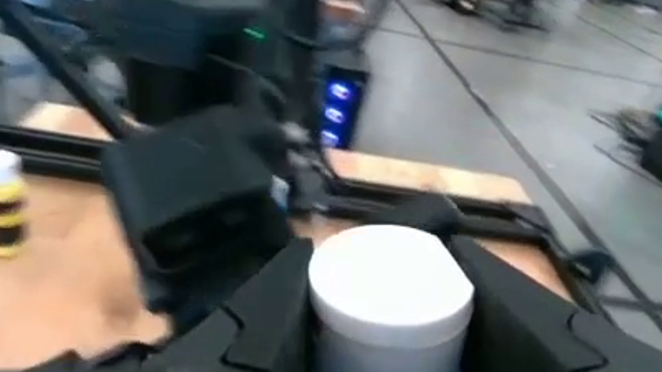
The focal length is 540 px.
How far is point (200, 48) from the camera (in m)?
0.215
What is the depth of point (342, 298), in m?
0.083
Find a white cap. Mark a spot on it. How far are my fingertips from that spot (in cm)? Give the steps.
Where the fingertips would meet: at (388, 262), depth ~ 10.9 cm
White cap: at (392, 290), depth ~ 8.5 cm
Forward = object depth - fingertip depth = 8.5 - 10.9 = -2.4 cm
Right of the fingertips ~ -0.2 cm
Down from the fingertips ~ 0.0 cm
Straight-line distance = sqrt(forward**2 + right**2 + down**2) = sqrt((-2.4)**2 + (-0.2)**2 + 0.0**2) = 2.4 cm
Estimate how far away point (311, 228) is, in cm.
64.5
